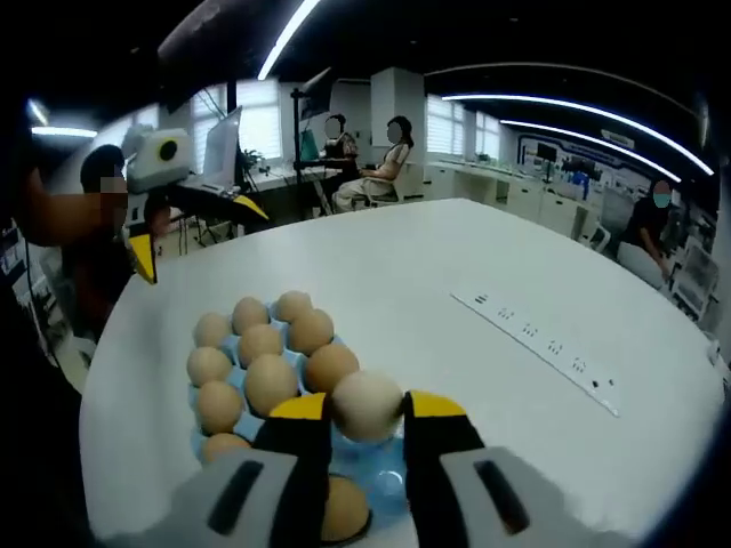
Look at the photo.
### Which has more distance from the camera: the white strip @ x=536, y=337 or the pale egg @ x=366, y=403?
The white strip.

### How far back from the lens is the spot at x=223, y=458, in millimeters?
46 millimeters.

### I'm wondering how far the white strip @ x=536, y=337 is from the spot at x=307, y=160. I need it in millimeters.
1740 millimeters.

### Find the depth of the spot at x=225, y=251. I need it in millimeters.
471 millimeters.

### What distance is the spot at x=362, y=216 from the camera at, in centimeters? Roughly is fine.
65 centimeters.

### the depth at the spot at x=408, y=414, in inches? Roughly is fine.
4 inches.

